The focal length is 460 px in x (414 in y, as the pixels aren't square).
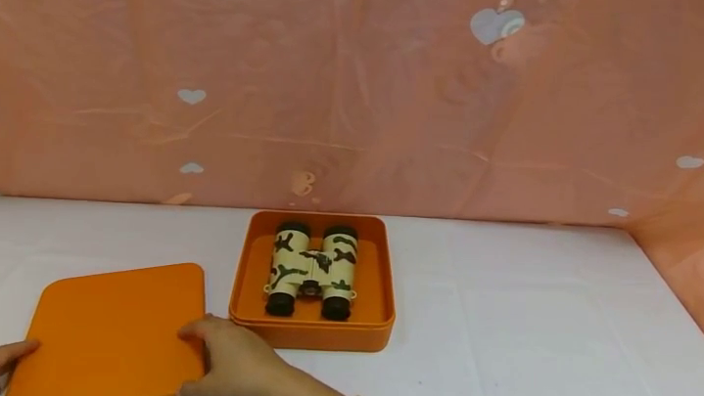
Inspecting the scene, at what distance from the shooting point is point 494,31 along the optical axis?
19.32 inches

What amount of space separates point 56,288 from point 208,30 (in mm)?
386

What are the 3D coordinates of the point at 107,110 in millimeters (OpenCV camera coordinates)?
(-296, -118, 546)

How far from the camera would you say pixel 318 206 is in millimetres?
715

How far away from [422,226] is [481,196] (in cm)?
10.6

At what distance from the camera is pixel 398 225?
74.0 centimetres

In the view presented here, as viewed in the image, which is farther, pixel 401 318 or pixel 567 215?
pixel 567 215

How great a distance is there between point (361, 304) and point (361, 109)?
0.274m

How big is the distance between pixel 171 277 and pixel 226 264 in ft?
0.227

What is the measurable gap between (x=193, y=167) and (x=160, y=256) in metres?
0.137

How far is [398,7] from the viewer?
1.492 ft

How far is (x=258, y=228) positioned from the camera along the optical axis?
2.099ft

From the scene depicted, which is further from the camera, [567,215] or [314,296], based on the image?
[567,215]

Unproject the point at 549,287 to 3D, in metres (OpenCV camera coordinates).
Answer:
(0.269, 0.134, 0.661)

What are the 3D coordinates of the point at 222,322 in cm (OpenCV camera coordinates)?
(-13.3, 14.0, 49.2)

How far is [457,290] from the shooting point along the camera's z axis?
64.1 centimetres

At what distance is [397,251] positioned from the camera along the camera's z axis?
2.267 ft

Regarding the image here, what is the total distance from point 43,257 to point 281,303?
1.061 ft

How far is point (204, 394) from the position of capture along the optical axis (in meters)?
0.451

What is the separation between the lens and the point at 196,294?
591 millimetres
